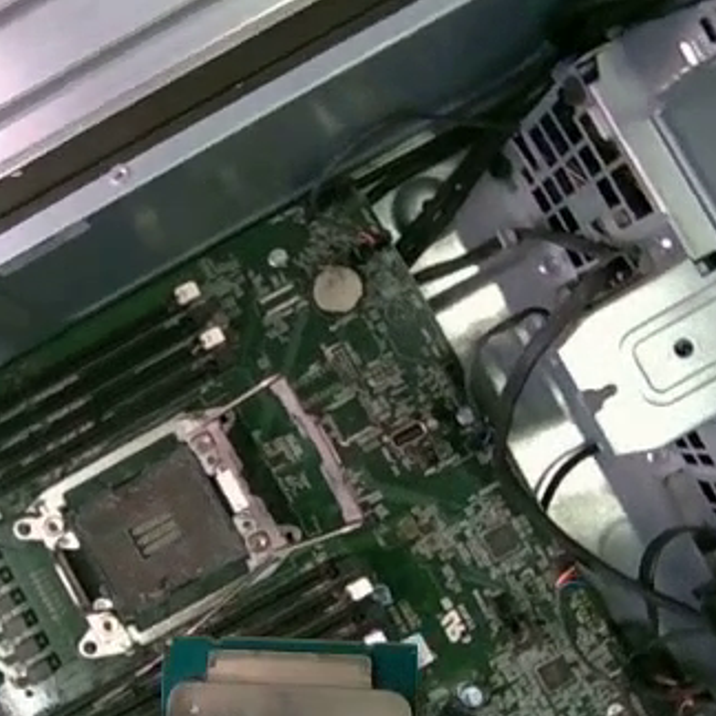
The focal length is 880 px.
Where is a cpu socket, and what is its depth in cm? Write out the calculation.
Location: (160, 529)
Edges: (64, 589), (325, 440)
Apparent size = √((325 − 64)² + (589 − 440)²) = 301 px
True size ≈ 12.3 cm
Distance = focal length × true size ÷ apparent size = 880 × 12.3 ÷ 301 = 36.0 cm
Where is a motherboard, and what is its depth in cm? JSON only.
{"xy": [244, 451], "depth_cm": 36.5}
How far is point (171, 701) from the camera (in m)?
0.154
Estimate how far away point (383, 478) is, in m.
0.363
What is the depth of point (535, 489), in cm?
37.3
